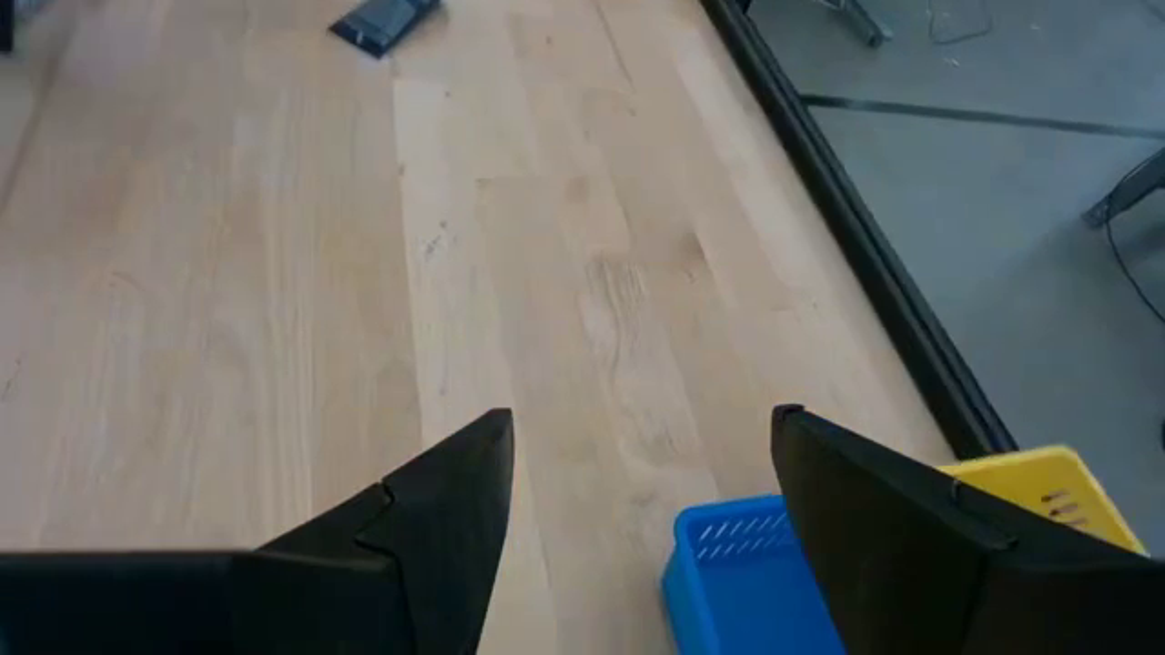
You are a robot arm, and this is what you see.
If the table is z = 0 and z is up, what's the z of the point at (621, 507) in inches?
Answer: 0.0 in
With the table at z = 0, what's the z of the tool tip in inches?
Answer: 6.7 in
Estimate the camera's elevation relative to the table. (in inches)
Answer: 10.4 in
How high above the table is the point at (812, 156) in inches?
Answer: 0.6 in
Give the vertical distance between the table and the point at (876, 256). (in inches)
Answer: 0.6 in
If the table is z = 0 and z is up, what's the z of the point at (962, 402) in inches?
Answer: 0.6 in
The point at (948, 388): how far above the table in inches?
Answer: 0.6 in
